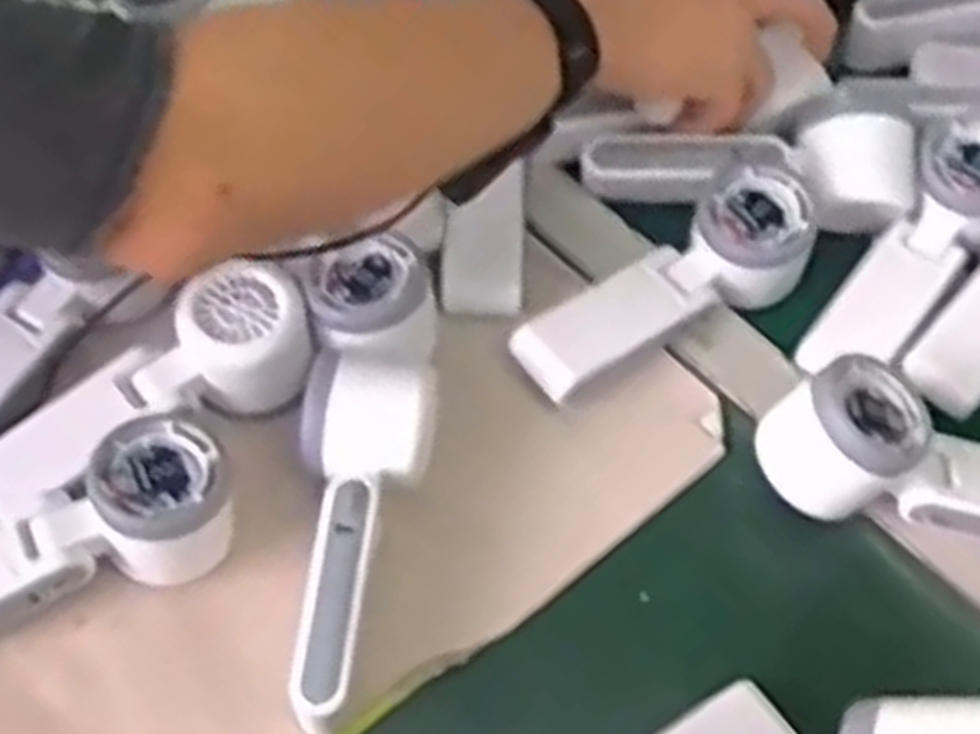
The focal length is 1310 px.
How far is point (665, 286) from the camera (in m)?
0.608
